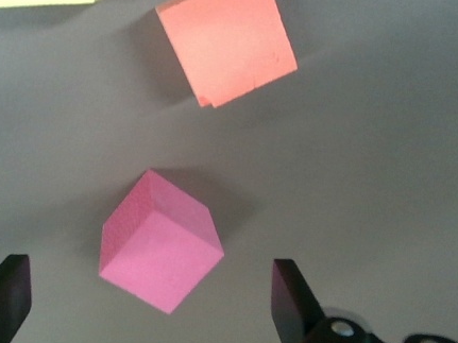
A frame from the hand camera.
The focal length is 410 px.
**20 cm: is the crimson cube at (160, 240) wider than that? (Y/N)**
N

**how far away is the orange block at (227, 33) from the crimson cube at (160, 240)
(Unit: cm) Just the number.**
13.4

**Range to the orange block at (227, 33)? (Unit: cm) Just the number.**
22.1

